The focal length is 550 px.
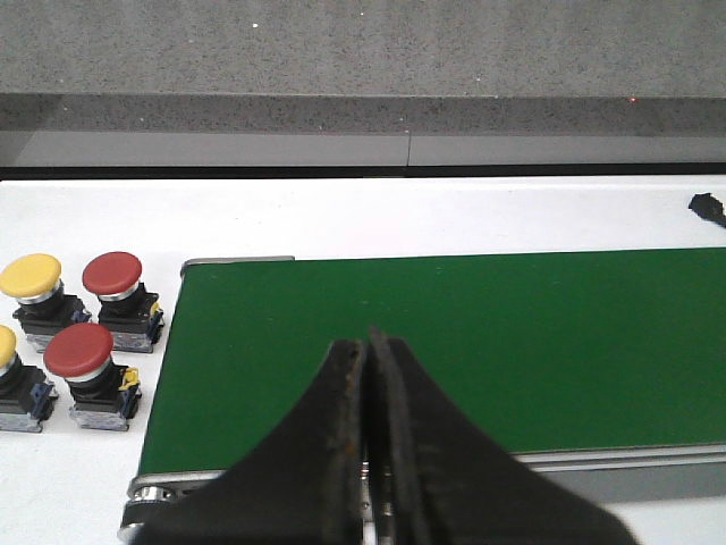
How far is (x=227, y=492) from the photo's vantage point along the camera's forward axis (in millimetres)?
62

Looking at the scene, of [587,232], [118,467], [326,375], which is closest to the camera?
[326,375]

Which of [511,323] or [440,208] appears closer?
[511,323]

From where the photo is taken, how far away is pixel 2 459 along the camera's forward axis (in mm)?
355

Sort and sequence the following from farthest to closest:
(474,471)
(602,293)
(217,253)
(217,253) > (602,293) > (474,471)

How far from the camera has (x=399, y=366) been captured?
10.2cm

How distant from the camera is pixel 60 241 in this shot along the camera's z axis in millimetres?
502

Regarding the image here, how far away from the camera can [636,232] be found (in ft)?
1.738

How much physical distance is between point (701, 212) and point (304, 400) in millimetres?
571

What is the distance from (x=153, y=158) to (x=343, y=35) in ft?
0.786

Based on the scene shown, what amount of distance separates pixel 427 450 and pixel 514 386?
0.272m

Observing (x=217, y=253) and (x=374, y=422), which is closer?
(x=374, y=422)

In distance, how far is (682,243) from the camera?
20.45 inches

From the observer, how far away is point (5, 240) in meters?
0.501

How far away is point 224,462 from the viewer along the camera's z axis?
291mm

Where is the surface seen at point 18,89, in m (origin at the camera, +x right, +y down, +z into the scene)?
(-0.310, -0.142, 0.503)

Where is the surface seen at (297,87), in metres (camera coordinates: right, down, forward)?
(-0.062, -0.149, 0.520)

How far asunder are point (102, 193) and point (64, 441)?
266 millimetres

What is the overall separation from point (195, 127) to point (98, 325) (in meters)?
0.251

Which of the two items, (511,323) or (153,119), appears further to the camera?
(153,119)

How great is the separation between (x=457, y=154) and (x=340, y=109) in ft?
0.437

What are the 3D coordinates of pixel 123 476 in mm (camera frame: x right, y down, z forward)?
(-150, 143, 350)

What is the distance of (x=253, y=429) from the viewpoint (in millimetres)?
305
